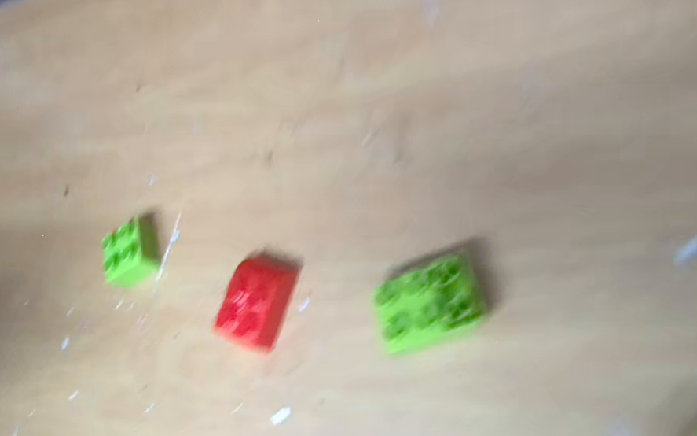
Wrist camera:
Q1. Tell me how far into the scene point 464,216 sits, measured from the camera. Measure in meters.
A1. 0.283m.

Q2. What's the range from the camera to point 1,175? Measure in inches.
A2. 18.7in.

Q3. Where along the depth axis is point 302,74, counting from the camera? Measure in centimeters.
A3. 35.8cm.

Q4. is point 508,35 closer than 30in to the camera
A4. Yes.

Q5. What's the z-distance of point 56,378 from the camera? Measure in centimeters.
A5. 36.6cm.

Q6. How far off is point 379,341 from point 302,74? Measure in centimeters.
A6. 17.8cm.

